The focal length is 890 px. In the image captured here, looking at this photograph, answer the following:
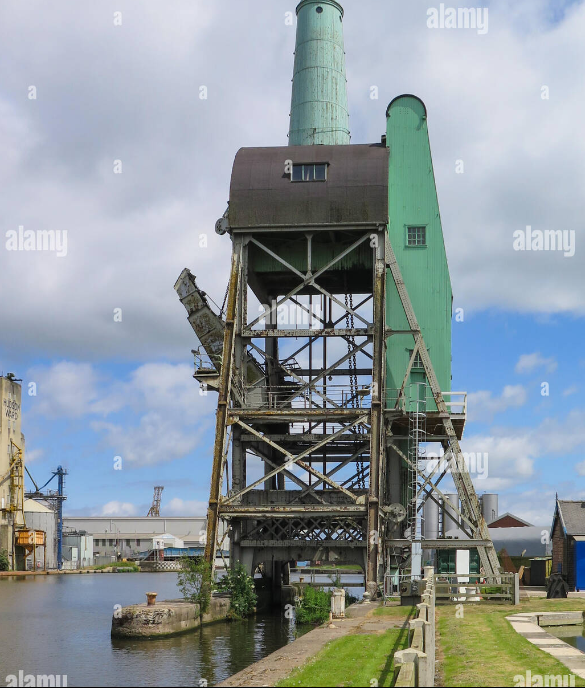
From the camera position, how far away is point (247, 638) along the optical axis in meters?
30.7

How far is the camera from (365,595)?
114ft

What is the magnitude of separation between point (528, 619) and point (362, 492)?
15003 mm

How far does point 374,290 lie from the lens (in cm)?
4010

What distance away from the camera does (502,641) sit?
20.2 meters

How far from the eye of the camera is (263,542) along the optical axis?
38984 mm

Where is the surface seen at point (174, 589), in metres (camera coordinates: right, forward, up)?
(-9.47, 71.45, -19.71)

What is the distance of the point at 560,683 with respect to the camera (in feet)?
48.0

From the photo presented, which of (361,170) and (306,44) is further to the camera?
(306,44)

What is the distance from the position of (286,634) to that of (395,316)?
1764cm

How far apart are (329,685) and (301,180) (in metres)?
28.7

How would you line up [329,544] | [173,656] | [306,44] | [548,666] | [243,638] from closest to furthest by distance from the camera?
[548,666] → [173,656] → [243,638] → [329,544] → [306,44]

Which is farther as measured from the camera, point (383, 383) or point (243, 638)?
point (383, 383)

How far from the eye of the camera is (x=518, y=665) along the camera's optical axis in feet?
54.6

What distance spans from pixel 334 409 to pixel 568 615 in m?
14.0

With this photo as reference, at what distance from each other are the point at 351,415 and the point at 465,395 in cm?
688

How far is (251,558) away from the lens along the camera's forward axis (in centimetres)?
3936

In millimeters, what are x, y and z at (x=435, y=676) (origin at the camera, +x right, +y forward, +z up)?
(2495, 15554, -5805)

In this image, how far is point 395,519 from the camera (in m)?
41.0

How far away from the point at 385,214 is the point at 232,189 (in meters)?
7.08

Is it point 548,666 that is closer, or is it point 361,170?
point 548,666

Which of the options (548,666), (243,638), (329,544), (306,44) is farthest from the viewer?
(306,44)

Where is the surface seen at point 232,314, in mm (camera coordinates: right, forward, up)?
(-2697, 39737, 1298)
